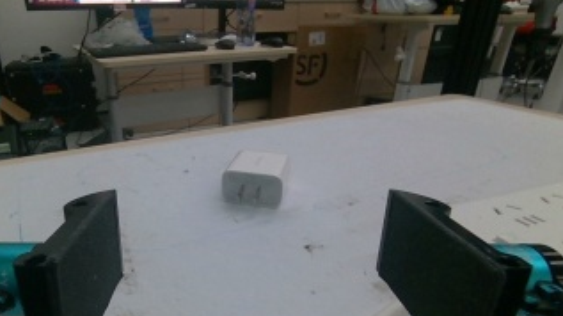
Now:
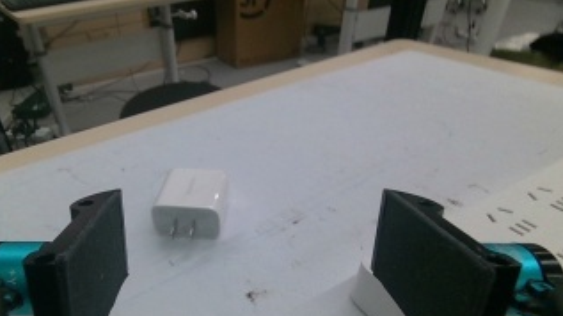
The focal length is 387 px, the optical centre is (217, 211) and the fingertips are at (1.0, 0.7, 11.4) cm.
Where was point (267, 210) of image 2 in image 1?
[325, 193]
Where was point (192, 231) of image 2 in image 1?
[256, 200]
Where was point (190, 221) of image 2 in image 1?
[256, 187]
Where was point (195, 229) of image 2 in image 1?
[258, 198]
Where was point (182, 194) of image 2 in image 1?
[250, 165]
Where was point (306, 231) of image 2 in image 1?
[361, 211]
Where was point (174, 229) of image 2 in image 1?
[240, 196]
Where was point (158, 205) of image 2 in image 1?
[229, 170]
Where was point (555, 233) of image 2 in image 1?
out of view
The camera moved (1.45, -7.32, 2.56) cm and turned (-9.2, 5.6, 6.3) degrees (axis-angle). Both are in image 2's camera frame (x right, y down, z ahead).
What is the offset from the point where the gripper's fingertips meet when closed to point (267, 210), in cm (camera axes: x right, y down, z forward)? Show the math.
In image 1: (325, 193)
Lens distortion: small
Without the rotation = (325, 193) rotated by (9.2, -5.6, -6.3) degrees = (281, 121)
Parallax in y = 121 - 210 = -89 px
Pixels from centre = 121 - 211 = -90 px
Depth = (focal length * move down - pixels from centre * move ahead) / parallax = (387 * (-7.32) - (-90) * 2.56) / (-89) = (-2832.84 - (-230.4)) / (-89) = -2602.44 / (-89) = 29.2 cm
Right of the camera = (x - centre x) * depth / focal length = (267 - 217) * 29.2 / 387 = 3.8 cm
Down from the camera = (y - centre y) * depth / focal length = (210 - 211) * 29.2 / 387 = -0.1 cm
Offset = (right, down, depth) - fingertips = (3.8, -0.1, 29.2) - (1.0, 0.7, 11.4) = (2.8, -0.8, 17.8) cm
Is that point where the fingertips would close? no
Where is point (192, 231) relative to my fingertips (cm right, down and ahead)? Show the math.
In image 1: (256, 200)
Lens distortion: small
Without the rotation = (256, 200) rotated by (9.2, -5.6, -6.3) degrees = (213, 135)
Parallax in y = 135 - 231 = -96 px
Pixels from centre = 135 - 211 = -76 px
Depth = (focal length * move down - pixels from centre * move ahead) / parallax = (387 * (-7.32) - (-76) * 2.56) / (-96) = (-2832.84 - (-194.56)) / (-96) = -2638.28 / (-96) = 27.5 cm
Right of the camera = (x - centre x) * depth / focal length = (192 - 217) * 27.5 / 387 = -1.8 cm
Down from the camera = (y - centre y) * depth / focal length = (231 - 211) * 27.5 / 387 = 1.4 cm
Offset = (right, down, depth) - fingertips = (-1.8, 1.4, 27.5) - (1.0, 0.7, 11.4) = (-2.8, 0.7, 16.1) cm
Is that point where the fingertips would close? no
